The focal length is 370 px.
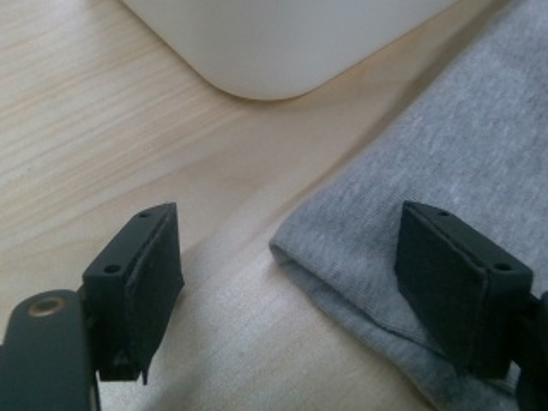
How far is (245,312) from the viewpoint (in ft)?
0.347

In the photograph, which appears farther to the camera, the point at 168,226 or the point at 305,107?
the point at 305,107

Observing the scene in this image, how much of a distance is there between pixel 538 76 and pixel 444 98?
40 millimetres

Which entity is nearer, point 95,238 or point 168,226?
point 168,226

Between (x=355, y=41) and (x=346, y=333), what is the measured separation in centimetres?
9.8

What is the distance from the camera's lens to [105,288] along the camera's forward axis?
62 mm

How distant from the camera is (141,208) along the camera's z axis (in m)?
0.120

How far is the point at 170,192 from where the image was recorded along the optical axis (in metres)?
0.124

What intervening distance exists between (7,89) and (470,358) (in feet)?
0.583

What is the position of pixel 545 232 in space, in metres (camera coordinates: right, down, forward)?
(0.070, 0.007, 0.099)

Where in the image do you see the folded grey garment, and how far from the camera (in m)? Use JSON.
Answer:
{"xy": [490, 172], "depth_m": 0.108}

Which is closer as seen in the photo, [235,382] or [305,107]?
[235,382]

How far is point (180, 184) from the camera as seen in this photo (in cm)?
12.5

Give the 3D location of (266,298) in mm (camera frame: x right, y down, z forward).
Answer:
(-2, 27, 108)

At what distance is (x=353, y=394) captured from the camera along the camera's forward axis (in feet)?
0.318

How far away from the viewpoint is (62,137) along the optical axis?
0.133 metres

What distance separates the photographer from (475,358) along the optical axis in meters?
0.069

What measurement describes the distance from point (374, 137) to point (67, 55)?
0.133 metres
